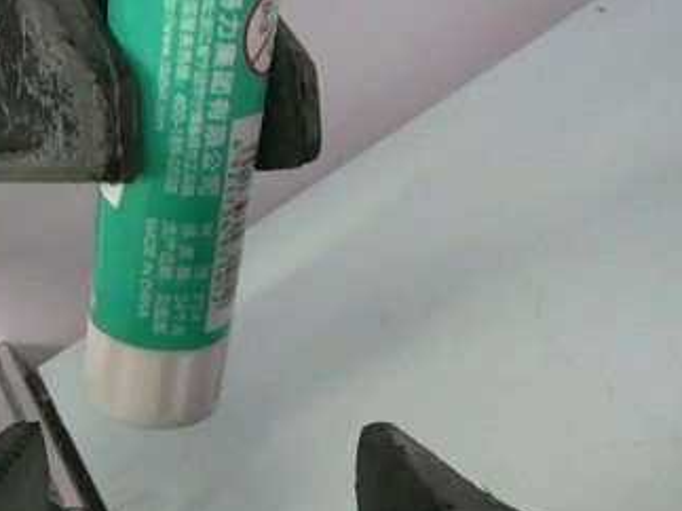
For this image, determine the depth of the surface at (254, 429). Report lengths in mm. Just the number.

614

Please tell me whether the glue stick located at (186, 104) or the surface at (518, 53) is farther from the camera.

surface at (518, 53)

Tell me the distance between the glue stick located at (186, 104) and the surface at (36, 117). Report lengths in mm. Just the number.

18

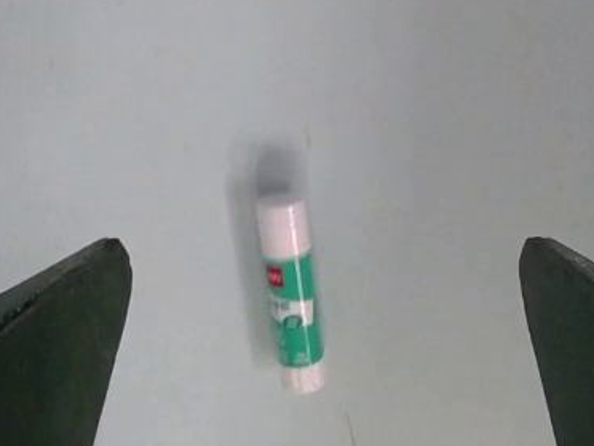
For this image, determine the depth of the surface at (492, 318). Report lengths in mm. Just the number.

312

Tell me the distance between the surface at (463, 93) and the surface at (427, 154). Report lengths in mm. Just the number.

29

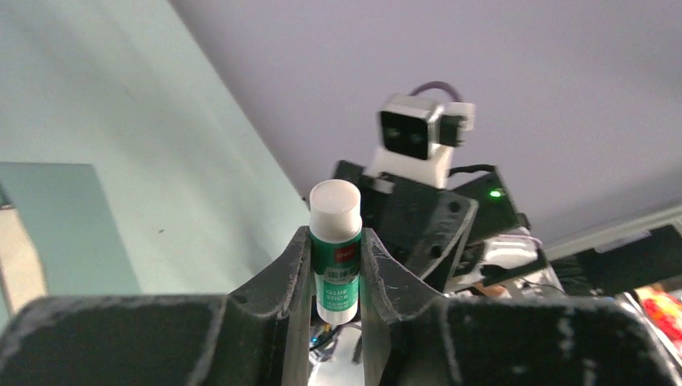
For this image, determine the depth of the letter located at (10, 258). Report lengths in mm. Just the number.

315

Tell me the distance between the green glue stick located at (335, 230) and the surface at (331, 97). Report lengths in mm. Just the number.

689

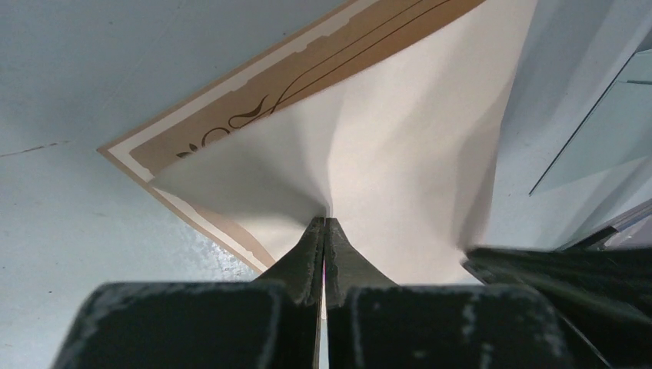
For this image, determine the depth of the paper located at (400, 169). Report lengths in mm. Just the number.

154

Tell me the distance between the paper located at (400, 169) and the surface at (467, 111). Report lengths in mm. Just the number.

39

